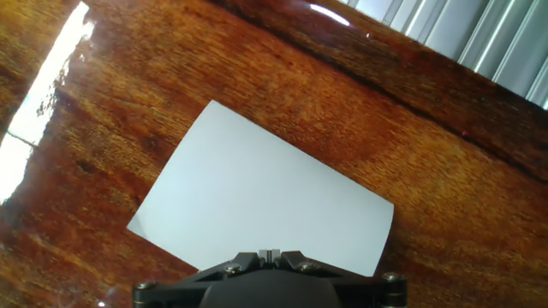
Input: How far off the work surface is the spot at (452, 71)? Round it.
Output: 0 inches
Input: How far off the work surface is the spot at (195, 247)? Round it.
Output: 2 inches
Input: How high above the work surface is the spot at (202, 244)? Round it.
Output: 2 inches
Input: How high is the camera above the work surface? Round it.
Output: 15 inches
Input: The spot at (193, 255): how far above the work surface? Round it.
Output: 2 inches
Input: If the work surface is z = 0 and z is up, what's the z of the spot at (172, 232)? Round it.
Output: 2 inches
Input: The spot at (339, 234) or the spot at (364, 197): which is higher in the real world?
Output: the spot at (339, 234)
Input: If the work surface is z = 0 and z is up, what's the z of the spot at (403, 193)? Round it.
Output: 0 inches
